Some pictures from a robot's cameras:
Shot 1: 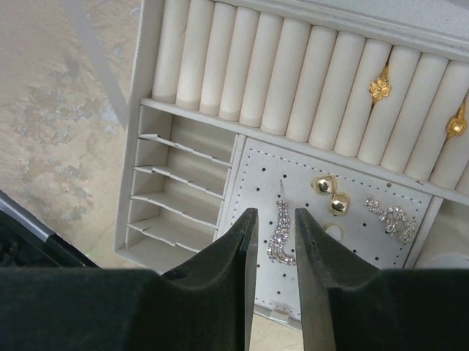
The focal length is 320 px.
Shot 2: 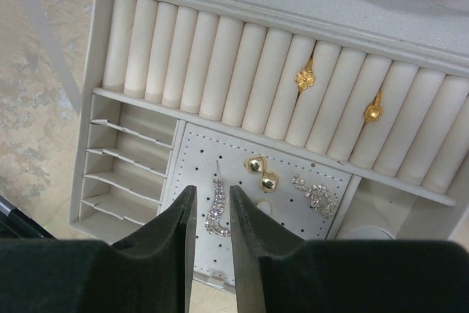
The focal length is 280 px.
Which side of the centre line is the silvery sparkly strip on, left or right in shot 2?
right
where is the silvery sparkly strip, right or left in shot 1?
right
